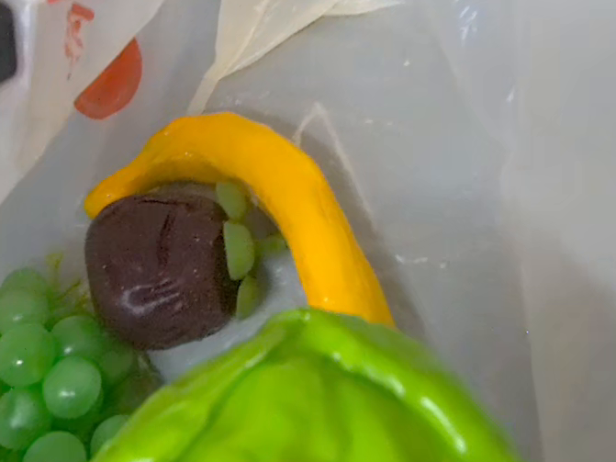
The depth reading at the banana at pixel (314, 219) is 23.6 cm.
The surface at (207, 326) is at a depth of 24.1 cm.
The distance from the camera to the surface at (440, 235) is 24.7 cm.
